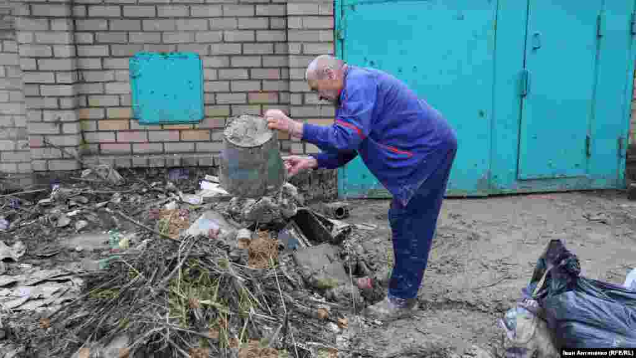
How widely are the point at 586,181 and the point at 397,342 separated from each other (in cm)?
352

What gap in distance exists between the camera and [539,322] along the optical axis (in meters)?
3.01

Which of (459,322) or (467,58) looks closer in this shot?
(459,322)

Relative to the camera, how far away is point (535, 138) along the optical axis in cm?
578

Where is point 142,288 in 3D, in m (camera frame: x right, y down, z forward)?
(-0.91, 0.57, 3.10)

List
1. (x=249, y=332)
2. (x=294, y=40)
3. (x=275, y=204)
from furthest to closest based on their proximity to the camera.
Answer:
1. (x=294, y=40)
2. (x=275, y=204)
3. (x=249, y=332)

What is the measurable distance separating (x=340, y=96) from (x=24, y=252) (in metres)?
2.64

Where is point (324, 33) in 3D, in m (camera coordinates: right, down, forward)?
(0.06, -1.31, 5.36)

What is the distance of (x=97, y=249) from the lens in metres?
4.44

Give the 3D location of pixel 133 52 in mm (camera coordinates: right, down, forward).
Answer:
(-1678, -1147, 5422)

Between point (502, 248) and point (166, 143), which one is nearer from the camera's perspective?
point (502, 248)

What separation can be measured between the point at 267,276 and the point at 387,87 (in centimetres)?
132

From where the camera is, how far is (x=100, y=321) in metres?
3.00

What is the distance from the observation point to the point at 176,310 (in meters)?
2.98

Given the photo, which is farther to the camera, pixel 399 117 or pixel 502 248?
pixel 502 248

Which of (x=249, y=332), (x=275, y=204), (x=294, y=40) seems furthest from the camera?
(x=294, y=40)

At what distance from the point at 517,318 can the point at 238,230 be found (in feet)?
6.75

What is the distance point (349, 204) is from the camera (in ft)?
18.6

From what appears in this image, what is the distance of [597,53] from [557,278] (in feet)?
11.2

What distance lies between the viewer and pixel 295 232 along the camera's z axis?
4.30m

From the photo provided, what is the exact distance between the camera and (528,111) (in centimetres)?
572

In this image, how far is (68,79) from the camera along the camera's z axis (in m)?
5.34

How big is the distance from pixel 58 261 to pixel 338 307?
2088mm
